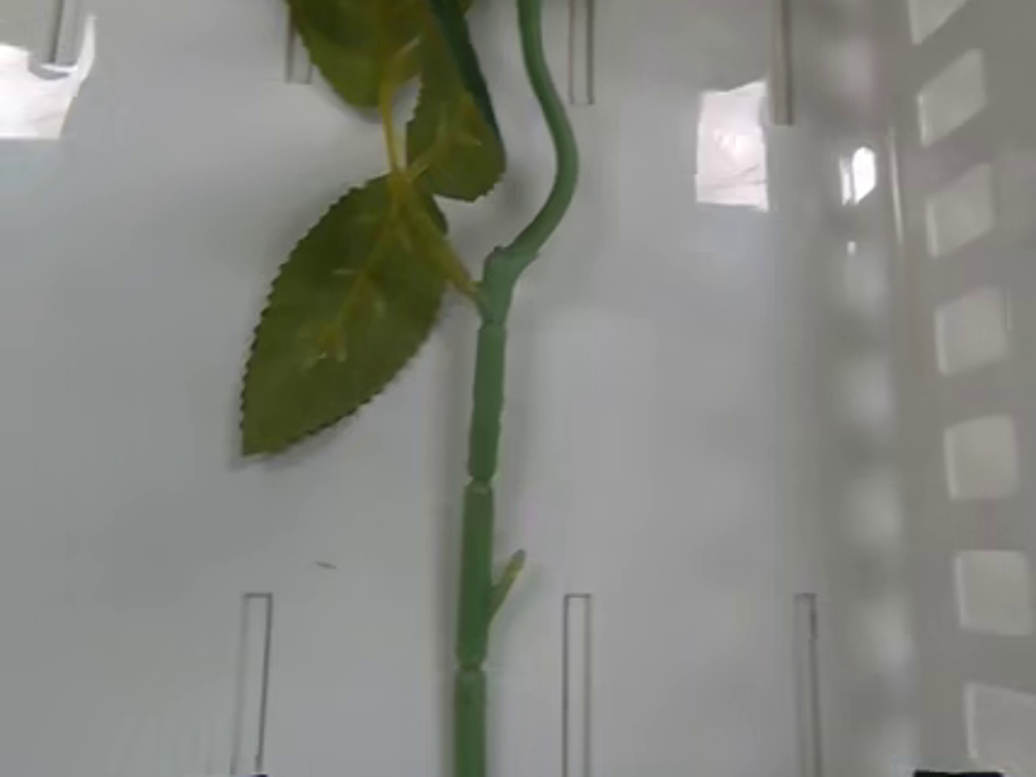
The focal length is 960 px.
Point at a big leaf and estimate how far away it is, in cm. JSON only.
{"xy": [361, 294], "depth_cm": 19.0}
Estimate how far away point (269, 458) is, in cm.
18.3
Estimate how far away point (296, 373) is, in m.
0.184
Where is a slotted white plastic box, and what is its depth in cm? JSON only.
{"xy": [841, 381], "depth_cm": 20.1}
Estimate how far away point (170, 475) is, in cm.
18.0
